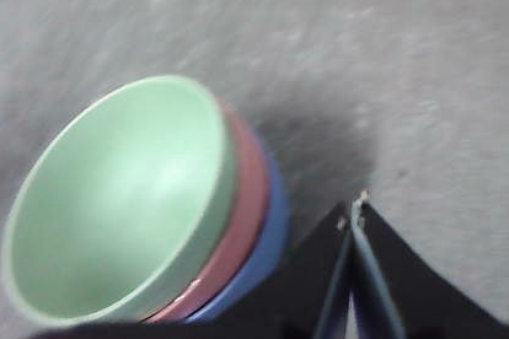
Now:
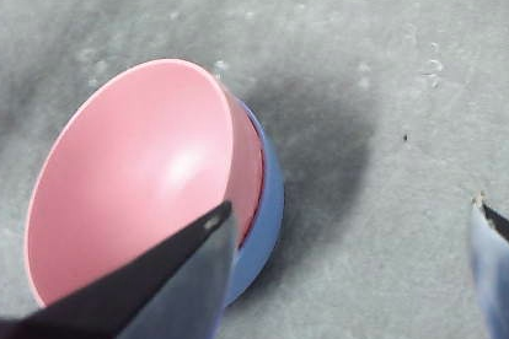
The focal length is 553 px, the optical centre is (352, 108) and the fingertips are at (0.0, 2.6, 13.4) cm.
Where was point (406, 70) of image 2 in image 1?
[401, 111]
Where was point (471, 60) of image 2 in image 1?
[461, 102]
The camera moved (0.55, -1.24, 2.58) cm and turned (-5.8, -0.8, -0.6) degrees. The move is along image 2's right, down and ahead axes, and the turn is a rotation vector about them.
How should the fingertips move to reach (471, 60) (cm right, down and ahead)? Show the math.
Same point in image 1: (461, 102)
Lens distortion: small, but the parallax is too slight for a reliable depth
Depth by eye: about 37.5 cm
Right of the camera = (x - centre x) * depth / focal length = (471 - 352) * 37.5 / 553 = 8.1 cm
Down from the camera = (y - centre y) * depth / focal length = (60 - 108) * 37.5 / 553 = -3.3 cm
Offset = (right, down, depth) - fingertips = (8.1, -3.3, 37.5) - (0.0, 2.6, 13.4) = (8.1, -5.9, 24.1) cm
Between the fingers? no
